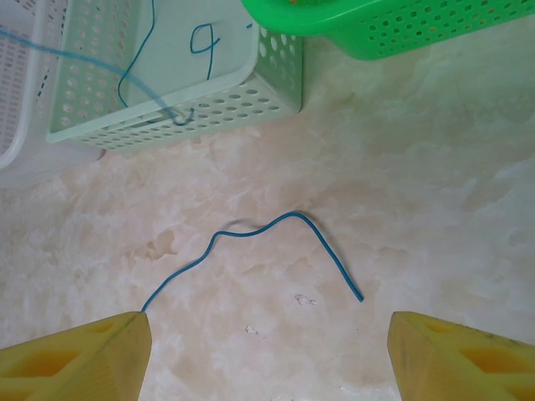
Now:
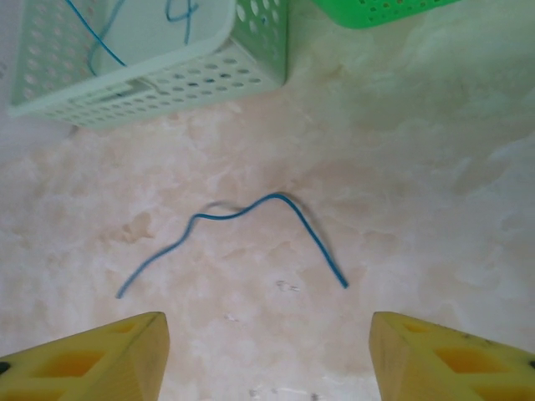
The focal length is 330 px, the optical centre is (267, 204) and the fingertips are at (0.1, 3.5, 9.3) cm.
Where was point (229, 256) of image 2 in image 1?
[249, 272]
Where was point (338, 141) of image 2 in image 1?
[351, 163]
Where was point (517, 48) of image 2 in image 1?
[516, 76]
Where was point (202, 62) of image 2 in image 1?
[227, 92]
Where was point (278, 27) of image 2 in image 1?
[295, 59]
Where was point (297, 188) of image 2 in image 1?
[313, 207]
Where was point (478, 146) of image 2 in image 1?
[484, 167]
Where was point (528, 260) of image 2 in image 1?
out of view
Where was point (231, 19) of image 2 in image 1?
[254, 56]
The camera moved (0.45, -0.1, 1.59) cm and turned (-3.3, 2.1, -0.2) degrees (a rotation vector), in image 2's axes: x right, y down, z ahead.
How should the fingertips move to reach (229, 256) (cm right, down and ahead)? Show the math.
Match in image 1: (249, 272)
Lens distortion: small
Without the rotation = (249, 272) rotated by (3.3, -2.1, 0.2) degrees = (237, 252)
Parallax in x = 237 − 229 = 8 px, too small to triangulate
Depth ≈ 25.2 cm
Right of the camera = (x − centre x) × depth / focal length = (229 − 267) × 25.2 / 330 = -2.9 cm
Down from the camera = (y − centre y) × depth / focal length = (256 − 204) × 25.2 / 330 = 4.0 cm
Offset = (right, down, depth) − fingertips = (-2.9, 4.0, 25.2) − (0.1, 3.5, 9.3) = (-3.0, 0.5, 15.9) cm
Between the fingers? no
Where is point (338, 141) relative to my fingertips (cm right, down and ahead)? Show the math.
Match in image 1: (351, 163)
Lens distortion: small
Without the rotation = (351, 163) rotated by (3.3, -2.1, 0.2) degrees = (339, 144)
Parallax in y = 144 − 141 = 3 px, too small to triangulate
Depth ≈ 22.2 cm
Right of the camera = (x − centre x) × depth / focal length = (338 − 267) × 22.2 / 330 = 4.8 cm
Down from the camera = (y − centre y) × depth / focal length = (141 − 204) × 22.2 / 330 = -4.2 cm
Offset = (right, down, depth) − fingertips = (4.8, -4.2, 22.2) − (0.1, 3.5, 9.3) = (4.7, -7.7, 12.9) cm
Between the fingers? no
